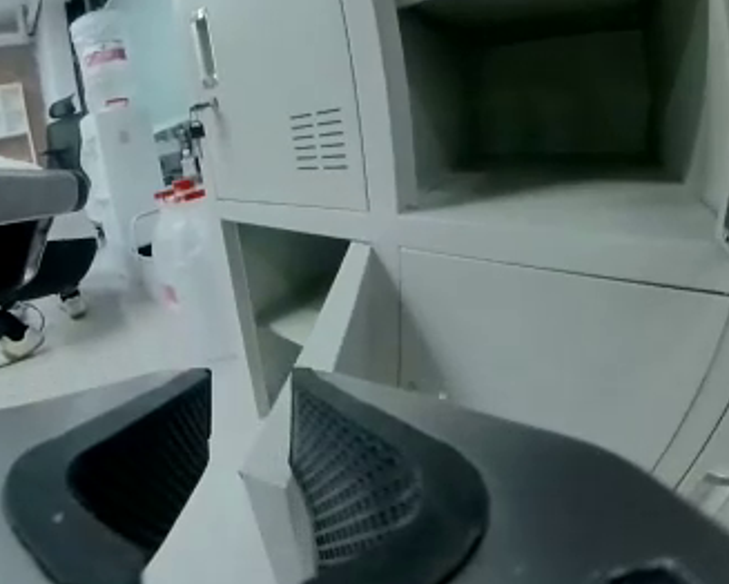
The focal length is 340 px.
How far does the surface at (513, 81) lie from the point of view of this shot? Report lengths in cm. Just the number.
50.1
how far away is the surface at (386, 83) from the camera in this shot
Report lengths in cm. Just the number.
25.2
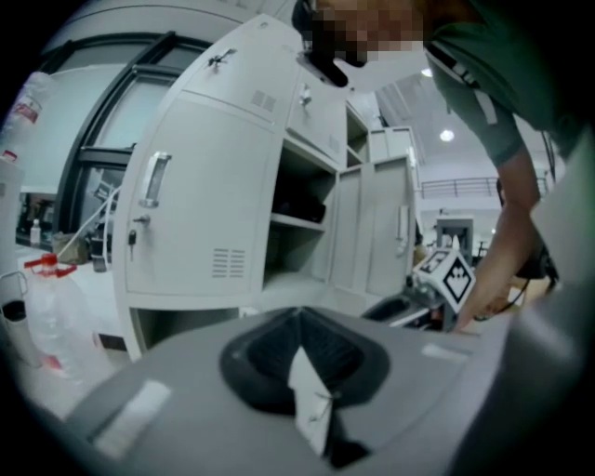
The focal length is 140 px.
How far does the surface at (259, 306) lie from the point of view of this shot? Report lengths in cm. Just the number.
32.1
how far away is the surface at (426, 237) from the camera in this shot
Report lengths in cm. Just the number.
457.8
